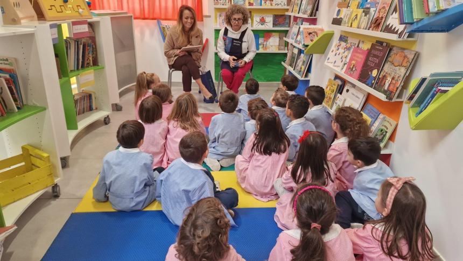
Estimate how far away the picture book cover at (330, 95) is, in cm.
350.5
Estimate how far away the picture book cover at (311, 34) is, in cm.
396.3
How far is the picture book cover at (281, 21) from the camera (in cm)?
542.6
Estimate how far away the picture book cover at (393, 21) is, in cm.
236.8
